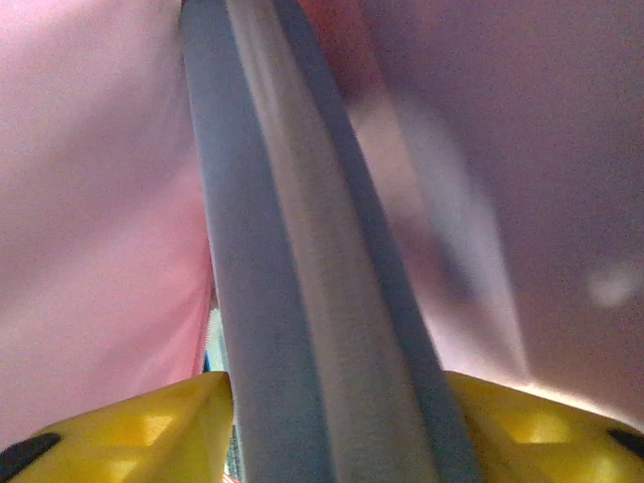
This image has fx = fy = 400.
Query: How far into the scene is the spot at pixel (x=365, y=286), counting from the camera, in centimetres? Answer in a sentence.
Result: The estimated depth of the spot at pixel (x=365, y=286) from the camera is 7.2cm.
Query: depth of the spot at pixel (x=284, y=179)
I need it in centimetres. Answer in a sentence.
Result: The spot at pixel (x=284, y=179) sits 7.9cm from the camera.
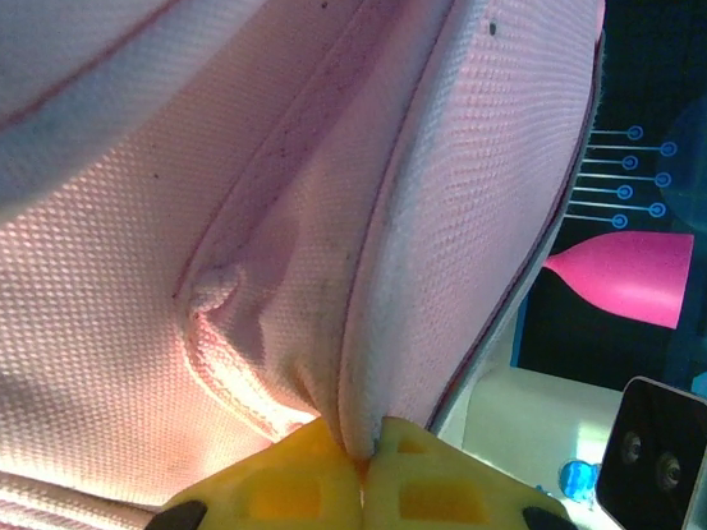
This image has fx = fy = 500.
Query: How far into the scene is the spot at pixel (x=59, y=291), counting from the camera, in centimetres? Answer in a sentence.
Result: The estimated depth of the spot at pixel (x=59, y=291) from the camera is 9.1cm.
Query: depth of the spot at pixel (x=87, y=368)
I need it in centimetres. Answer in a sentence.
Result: The spot at pixel (x=87, y=368) sits 10.0cm from the camera.
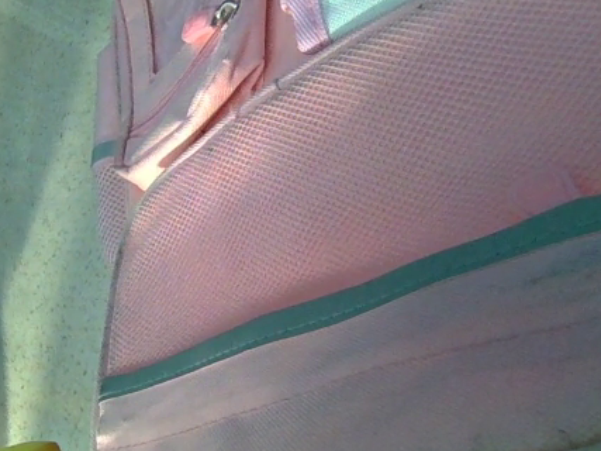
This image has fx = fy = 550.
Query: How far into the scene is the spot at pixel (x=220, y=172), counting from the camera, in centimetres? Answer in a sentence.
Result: The estimated depth of the spot at pixel (x=220, y=172) from the camera is 20.2cm.
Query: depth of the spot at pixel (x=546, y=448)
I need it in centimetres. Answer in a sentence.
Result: The spot at pixel (x=546, y=448) sits 8.8cm from the camera.
